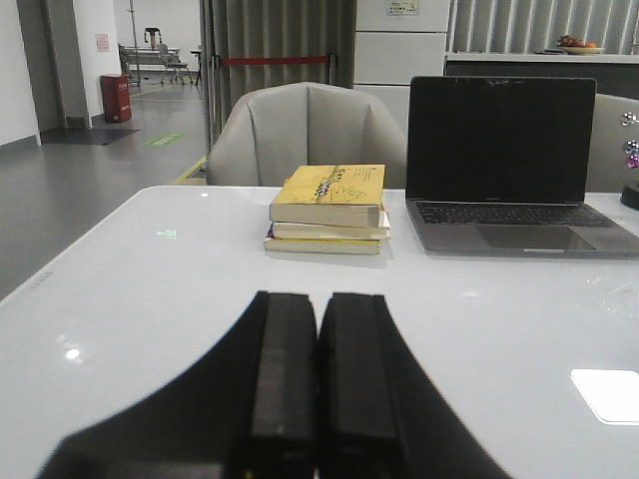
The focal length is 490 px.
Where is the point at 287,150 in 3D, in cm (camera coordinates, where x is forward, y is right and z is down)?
(106.5, -7.2, -15.0)

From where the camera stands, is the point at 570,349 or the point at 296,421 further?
the point at 570,349

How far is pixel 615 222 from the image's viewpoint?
0.75 meters

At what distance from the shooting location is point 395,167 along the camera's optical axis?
1.02 m

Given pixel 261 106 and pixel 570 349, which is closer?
pixel 570 349

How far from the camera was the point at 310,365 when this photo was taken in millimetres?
89

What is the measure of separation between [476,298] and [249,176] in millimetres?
606

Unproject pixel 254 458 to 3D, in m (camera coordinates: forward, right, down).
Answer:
(0.071, -0.009, 0.034)

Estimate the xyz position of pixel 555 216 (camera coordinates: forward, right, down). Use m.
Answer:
(0.744, 0.353, -0.005)

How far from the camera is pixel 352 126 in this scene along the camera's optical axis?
1.09 meters

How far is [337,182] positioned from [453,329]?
0.28 meters

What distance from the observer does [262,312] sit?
10.5 centimetres

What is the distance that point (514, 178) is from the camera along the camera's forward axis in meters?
0.79

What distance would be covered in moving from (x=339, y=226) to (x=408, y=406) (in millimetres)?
547

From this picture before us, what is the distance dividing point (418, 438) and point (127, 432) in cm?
4.0

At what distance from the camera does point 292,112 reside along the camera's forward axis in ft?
3.48

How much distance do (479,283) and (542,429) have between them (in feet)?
0.74

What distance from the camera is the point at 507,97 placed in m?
0.76

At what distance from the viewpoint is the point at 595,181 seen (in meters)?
1.03

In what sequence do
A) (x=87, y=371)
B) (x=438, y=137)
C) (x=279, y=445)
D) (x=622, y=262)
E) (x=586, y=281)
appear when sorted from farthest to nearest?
(x=438, y=137) > (x=622, y=262) > (x=586, y=281) > (x=87, y=371) > (x=279, y=445)

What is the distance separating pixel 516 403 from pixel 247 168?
742 millimetres

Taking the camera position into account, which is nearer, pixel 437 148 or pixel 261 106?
pixel 437 148

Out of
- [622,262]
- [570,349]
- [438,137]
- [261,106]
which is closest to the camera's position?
[570,349]
